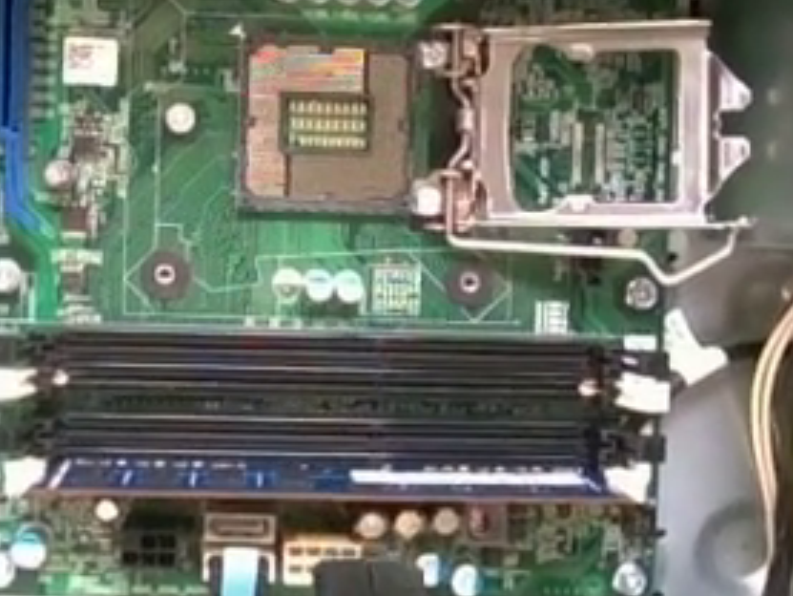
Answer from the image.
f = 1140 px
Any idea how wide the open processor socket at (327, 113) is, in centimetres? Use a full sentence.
For the open processor socket at (327, 113), the width is 4 centimetres.
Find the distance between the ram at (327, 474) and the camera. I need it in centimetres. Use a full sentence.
The camera sees the ram at (327, 474) at a depth of 27 centimetres.
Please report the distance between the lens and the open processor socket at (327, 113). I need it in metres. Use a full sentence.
The open processor socket at (327, 113) appears at a camera distance of 0.28 metres.
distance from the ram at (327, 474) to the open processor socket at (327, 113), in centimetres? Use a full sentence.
The Euclidean distance from the ram at (327, 474) to the open processor socket at (327, 113) measures 9 centimetres.
